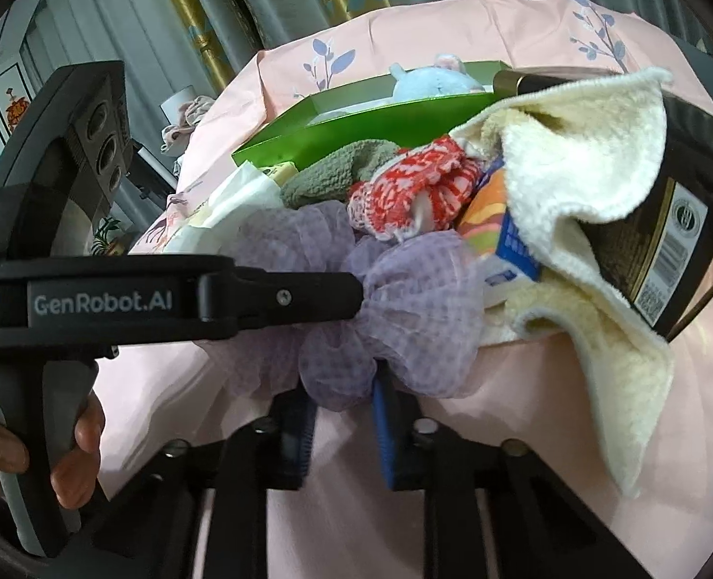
Point (507, 154) further away than point (577, 248)?
Yes

Is point (297, 289) less than 2 in from the camera?
No

What depth does the camera see point (198, 119) at?
23.5 in

